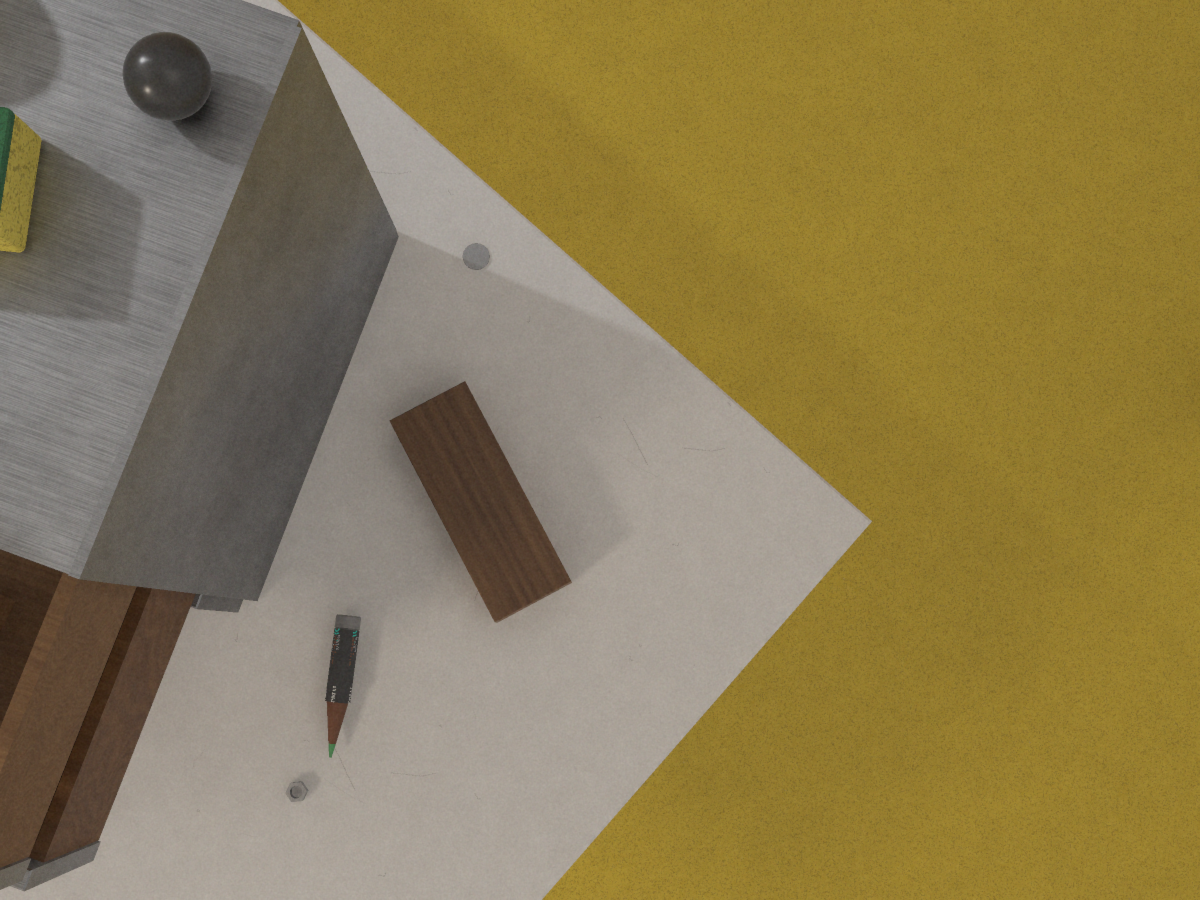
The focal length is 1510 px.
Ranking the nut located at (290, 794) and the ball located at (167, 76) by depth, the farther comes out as the nut.
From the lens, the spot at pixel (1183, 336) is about 199.4 cm away.
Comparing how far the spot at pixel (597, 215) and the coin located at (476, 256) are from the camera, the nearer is the coin located at (476, 256).
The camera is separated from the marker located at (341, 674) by 103.3 cm.
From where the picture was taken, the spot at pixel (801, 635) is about 194.0 cm away.
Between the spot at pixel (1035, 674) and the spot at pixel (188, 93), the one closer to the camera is the spot at pixel (188, 93).
